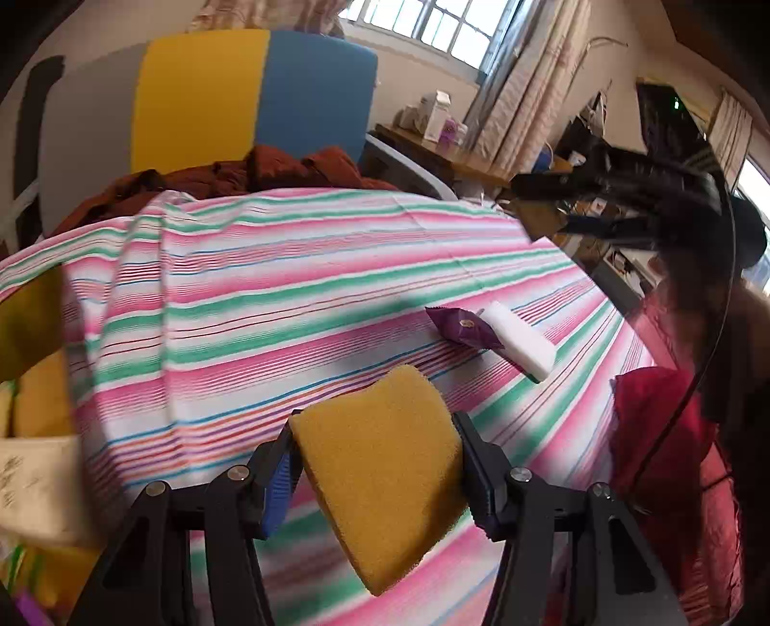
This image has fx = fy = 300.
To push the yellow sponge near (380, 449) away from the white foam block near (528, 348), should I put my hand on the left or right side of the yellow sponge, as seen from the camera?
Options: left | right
right
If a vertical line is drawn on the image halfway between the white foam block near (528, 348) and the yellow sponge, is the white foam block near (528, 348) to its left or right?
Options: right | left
right
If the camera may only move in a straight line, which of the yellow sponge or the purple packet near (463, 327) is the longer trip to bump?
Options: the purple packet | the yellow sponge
the purple packet
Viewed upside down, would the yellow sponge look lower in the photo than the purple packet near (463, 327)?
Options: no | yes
no
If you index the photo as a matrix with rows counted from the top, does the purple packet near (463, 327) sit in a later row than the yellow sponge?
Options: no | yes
no
